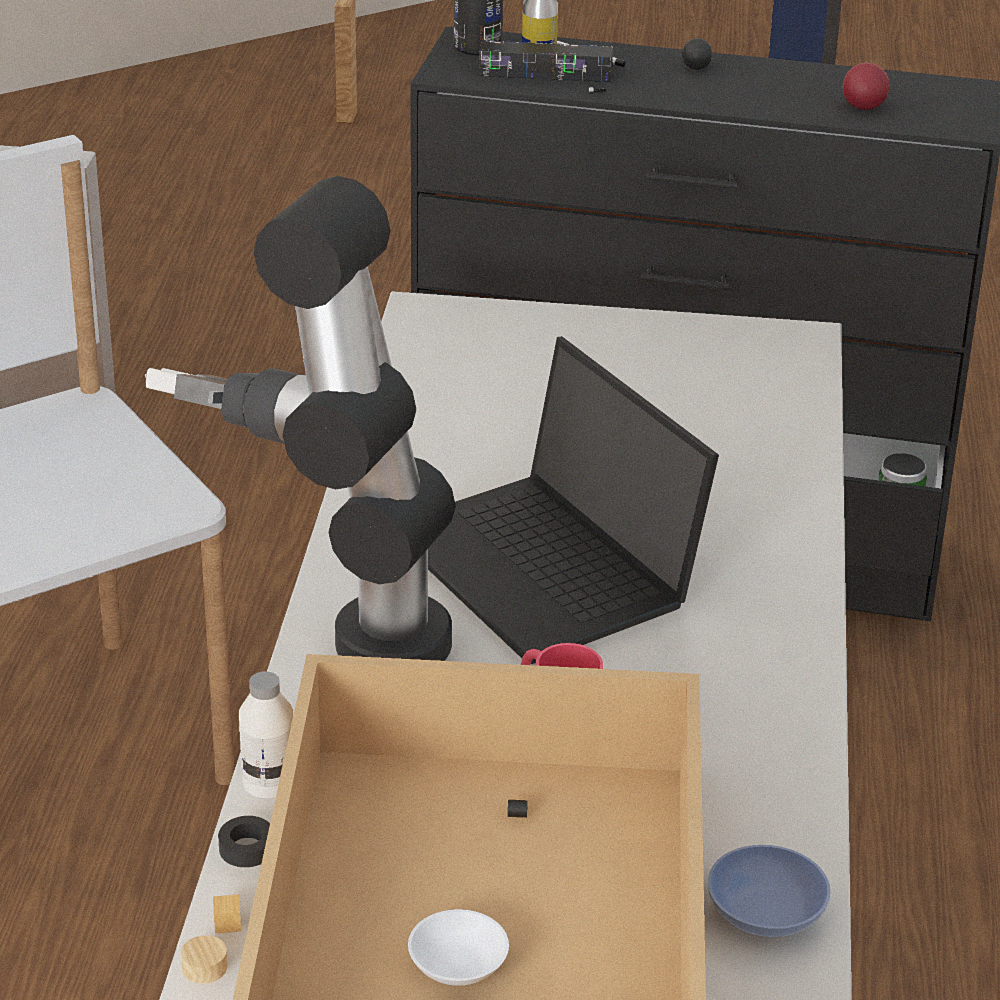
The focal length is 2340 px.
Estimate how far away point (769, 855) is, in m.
2.28
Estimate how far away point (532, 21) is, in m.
3.45
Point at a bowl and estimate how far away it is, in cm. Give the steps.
Location: (458, 946)
Opposite edges: (408, 948), (508, 948)
Size in pixels = 508 - 408 = 100 px
Real size: about 9.3 cm
Distance from the camera = focal length * real size / size in pixels = 2340 * 9.3 / 100 = 217.6 cm
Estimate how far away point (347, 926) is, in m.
2.22
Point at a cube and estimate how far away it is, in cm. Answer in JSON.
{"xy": [226, 913], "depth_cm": 219.9}
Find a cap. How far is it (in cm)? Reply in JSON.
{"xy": [517, 808], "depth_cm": 234.3}
